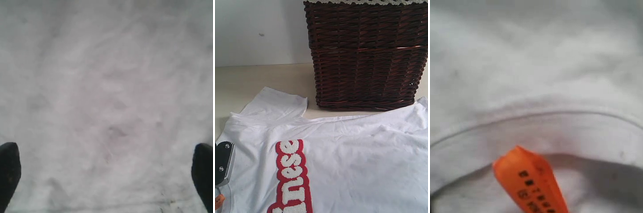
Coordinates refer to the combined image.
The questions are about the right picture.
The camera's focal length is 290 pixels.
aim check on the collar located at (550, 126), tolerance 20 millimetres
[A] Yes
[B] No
[B] No

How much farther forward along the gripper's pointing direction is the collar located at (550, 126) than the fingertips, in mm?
7 millimetres

